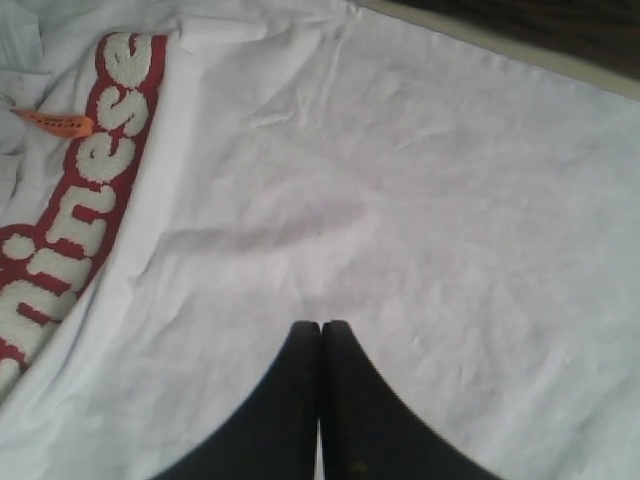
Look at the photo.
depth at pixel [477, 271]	10.6 inches
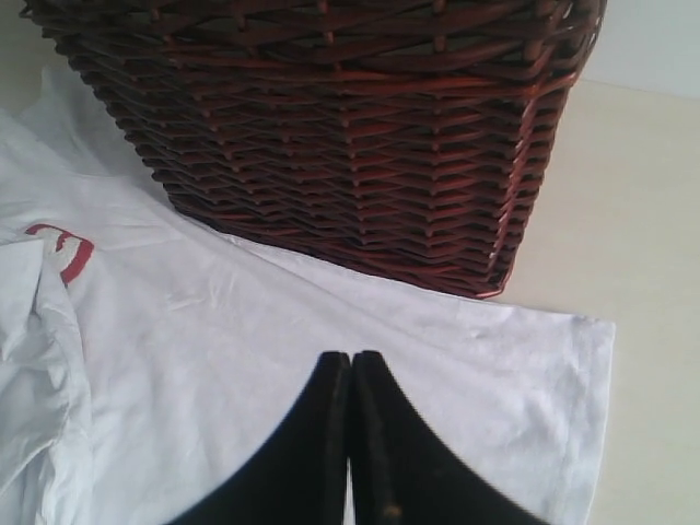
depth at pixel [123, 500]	13.3 inches
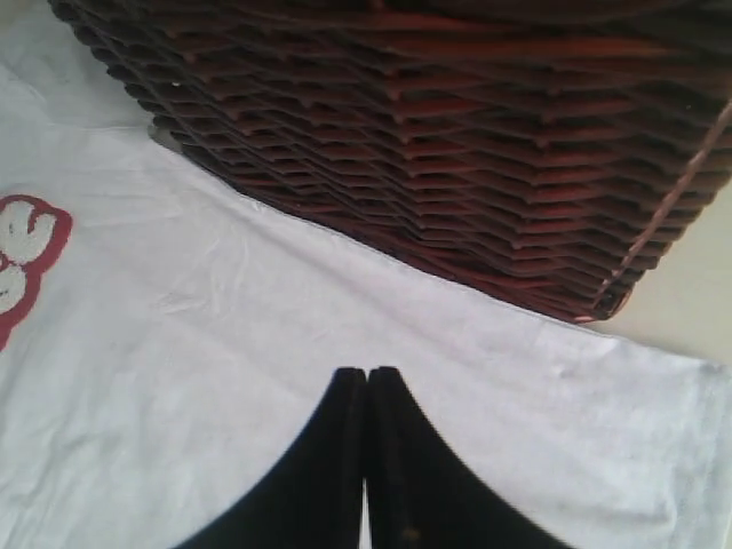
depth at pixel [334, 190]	11.3 inches
